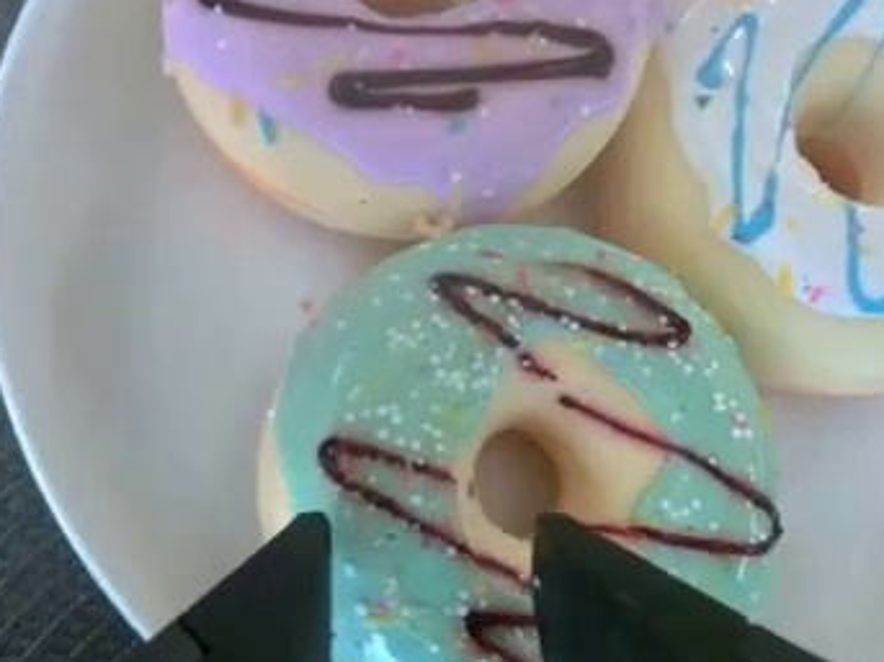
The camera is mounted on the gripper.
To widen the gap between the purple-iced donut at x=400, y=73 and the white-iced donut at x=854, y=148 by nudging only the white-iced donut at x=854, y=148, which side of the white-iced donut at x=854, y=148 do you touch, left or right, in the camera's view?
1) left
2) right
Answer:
1
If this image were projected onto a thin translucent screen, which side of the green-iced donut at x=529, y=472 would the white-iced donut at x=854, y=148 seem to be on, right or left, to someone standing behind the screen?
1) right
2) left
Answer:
2
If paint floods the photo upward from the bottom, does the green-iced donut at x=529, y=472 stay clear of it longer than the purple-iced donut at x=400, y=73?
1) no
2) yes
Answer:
1
